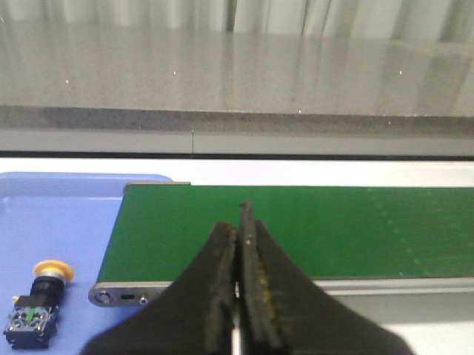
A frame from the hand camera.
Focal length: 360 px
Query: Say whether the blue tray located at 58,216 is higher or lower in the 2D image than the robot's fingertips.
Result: Higher
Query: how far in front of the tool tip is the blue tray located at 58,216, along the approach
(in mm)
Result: 332
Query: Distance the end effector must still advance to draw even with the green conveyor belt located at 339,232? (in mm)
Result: 244
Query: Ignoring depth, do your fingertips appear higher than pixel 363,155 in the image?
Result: Nope
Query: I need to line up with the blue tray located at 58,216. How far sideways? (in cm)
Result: left 22.9
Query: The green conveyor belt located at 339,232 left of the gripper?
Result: Nope
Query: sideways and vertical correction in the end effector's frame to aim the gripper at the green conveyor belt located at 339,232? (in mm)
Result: right 114, down 137
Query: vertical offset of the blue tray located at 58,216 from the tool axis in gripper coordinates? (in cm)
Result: down 16.2
